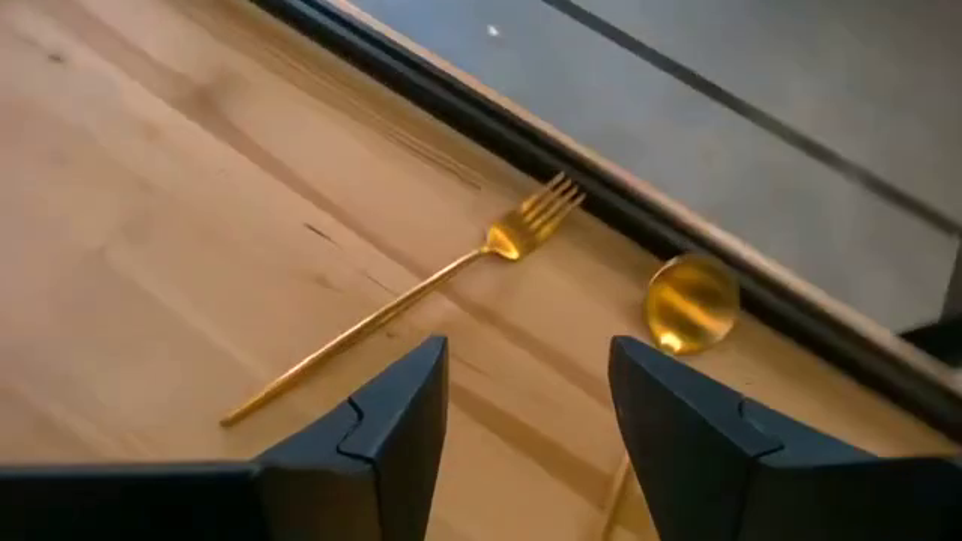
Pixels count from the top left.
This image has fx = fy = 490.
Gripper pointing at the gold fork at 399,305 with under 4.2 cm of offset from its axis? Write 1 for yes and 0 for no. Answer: 0
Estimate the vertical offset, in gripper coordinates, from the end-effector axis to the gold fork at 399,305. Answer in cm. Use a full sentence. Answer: The TCP, moving up or down in the end effector's frame to center on the gold fork at 399,305, needs to go 5.2 cm down.
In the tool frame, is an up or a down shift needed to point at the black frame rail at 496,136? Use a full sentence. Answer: For pointing at the black frame rail at 496,136, the required vertical shift in the gripper frame is up.
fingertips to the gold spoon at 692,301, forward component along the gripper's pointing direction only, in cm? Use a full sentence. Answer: The forward offset of the gold spoon at 692,301 from the gripper's fingertips along the approach axis is 14.7 cm.
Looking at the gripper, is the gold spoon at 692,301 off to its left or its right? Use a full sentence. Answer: Horizontally, the gold spoon at 692,301 is offset from the gripper to the right.
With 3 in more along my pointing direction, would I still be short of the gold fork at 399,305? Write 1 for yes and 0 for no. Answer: 1
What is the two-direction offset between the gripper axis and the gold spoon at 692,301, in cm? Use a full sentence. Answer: The in-plane displacement from the gripper axis to the gold spoon at 692,301 amounts to 9.9 cm right and 5.2 cm down.
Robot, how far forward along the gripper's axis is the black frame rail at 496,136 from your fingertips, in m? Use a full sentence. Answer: The remaining forward travel before the fingers are even with the black frame rail at 496,136 is 0.218 m.
